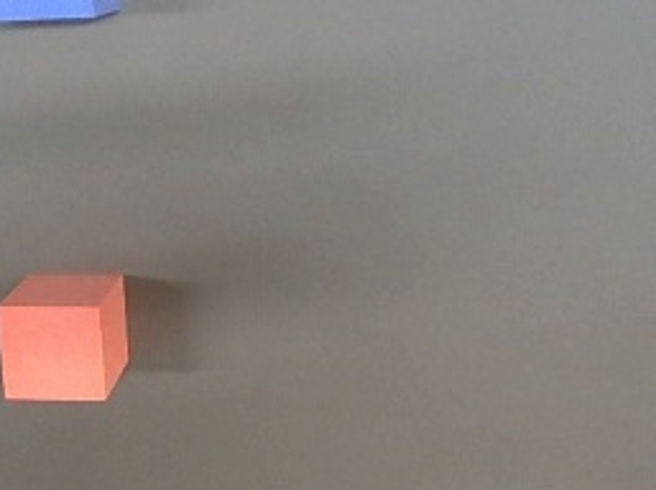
(1) Using clock directions with 12 straight ahead, is the orange block at (65, 350) nearer 3 o'clock or 9 o'clock for someone behind the camera facing the same way? Return JSON.
Solution: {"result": "9 o'clock"}
(2) Is the orange block at (65, 350) closer to the image's right edge than to its left edge? Return JSON.
Solution: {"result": "no"}
